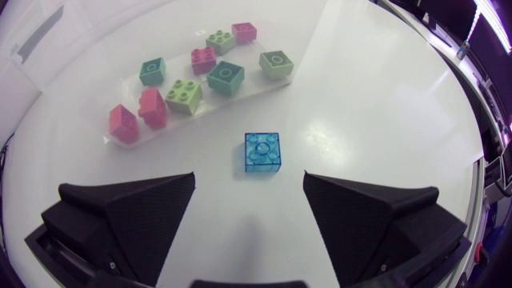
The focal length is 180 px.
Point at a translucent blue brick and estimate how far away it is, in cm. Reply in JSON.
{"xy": [262, 152], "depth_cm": 15.6}
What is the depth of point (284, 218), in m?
0.144
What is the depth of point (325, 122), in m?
0.193
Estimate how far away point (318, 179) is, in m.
0.086
